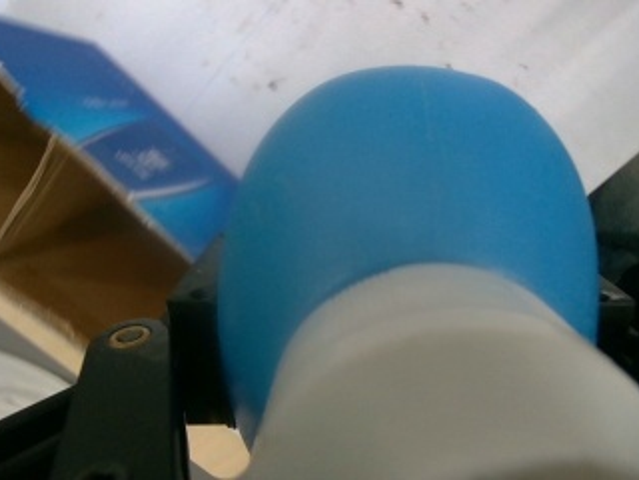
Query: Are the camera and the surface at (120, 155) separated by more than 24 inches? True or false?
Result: false
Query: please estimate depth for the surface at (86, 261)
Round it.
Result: about 32 centimetres
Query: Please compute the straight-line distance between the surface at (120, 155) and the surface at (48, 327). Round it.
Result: about 11 centimetres
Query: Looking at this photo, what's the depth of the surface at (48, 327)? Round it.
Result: about 26 centimetres
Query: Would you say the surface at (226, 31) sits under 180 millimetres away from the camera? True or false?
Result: false
